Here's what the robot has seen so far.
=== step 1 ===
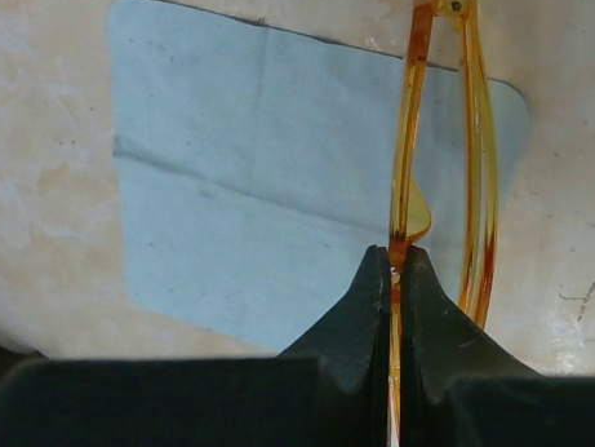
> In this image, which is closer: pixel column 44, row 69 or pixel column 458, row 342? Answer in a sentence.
Comparing how far pixel column 44, row 69 and pixel column 458, row 342 are from the camera, the nearer is pixel column 458, row 342.
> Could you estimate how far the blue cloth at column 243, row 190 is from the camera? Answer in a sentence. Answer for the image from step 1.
The blue cloth at column 243, row 190 sits 207 millimetres from the camera.
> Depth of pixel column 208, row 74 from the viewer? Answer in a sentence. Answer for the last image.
The image puts pixel column 208, row 74 at a depth of 187 millimetres.
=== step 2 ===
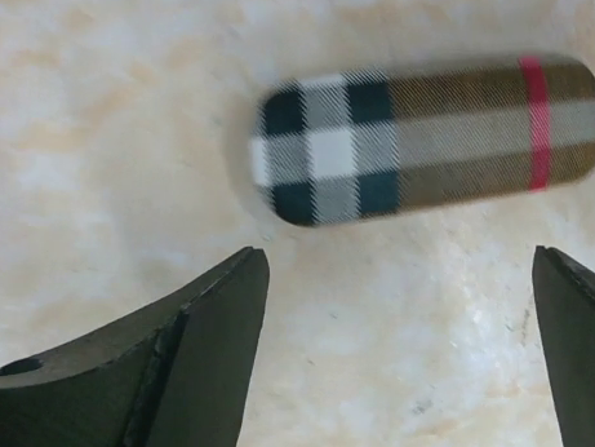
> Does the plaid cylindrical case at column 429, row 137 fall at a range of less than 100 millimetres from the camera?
No
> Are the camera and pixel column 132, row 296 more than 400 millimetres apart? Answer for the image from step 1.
No
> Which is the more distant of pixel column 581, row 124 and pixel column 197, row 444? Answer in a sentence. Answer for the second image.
Between pixel column 581, row 124 and pixel column 197, row 444, the one lying at greater depth is pixel column 581, row 124.
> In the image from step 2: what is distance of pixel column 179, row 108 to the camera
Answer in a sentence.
Pixel column 179, row 108 is at a depth of 248 millimetres.
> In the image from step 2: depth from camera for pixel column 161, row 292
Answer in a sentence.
From where the picture was taken, pixel column 161, row 292 is about 249 millimetres away.
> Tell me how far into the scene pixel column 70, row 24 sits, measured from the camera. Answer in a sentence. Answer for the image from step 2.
The range from the camera to pixel column 70, row 24 is 243 millimetres.
